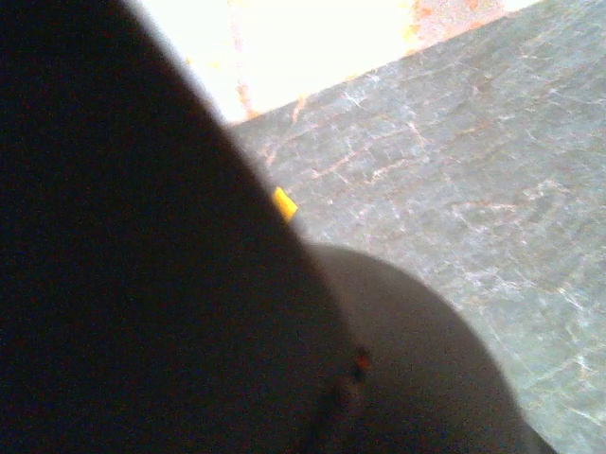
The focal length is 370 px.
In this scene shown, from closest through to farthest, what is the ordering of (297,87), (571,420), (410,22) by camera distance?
(571,420)
(410,22)
(297,87)

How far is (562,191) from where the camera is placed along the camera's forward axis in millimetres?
279

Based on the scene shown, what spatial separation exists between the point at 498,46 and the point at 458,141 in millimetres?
119

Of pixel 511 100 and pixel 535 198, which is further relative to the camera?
pixel 511 100

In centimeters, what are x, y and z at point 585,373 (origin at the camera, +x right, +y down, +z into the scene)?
(17.2, 9.2, 22.6)

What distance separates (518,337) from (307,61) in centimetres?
35.8

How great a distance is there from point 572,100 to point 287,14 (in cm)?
28.3

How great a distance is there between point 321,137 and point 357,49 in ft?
0.362

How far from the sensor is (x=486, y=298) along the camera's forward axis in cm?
26.9

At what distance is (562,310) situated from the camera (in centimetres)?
24.5

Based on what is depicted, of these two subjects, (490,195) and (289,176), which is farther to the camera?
(289,176)

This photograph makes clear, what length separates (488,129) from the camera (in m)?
0.332

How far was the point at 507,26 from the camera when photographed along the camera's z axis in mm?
377

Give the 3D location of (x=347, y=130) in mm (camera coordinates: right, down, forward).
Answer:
(44, -102, 408)

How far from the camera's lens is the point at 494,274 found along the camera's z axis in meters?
0.274

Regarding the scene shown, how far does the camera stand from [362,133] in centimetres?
39.6

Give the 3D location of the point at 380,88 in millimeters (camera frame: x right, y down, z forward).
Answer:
(83, -153, 416)

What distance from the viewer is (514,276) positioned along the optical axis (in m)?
0.267

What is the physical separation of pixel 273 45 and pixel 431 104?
189 millimetres

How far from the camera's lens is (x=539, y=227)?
0.275 m

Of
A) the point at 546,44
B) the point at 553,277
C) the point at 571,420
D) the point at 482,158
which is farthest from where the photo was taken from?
the point at 546,44

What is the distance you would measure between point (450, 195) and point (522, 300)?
10.3 cm
